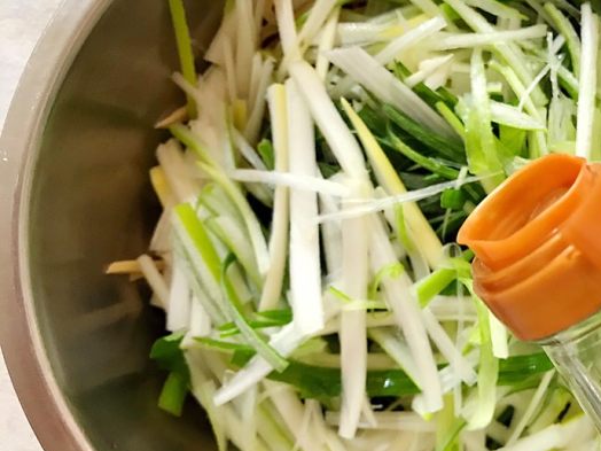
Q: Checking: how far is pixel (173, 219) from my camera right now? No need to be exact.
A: 411 millimeters
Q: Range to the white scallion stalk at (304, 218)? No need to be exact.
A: 398 millimeters
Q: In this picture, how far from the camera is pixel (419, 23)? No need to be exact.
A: 416 millimeters
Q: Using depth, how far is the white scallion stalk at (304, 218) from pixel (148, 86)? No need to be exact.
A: 68 millimeters
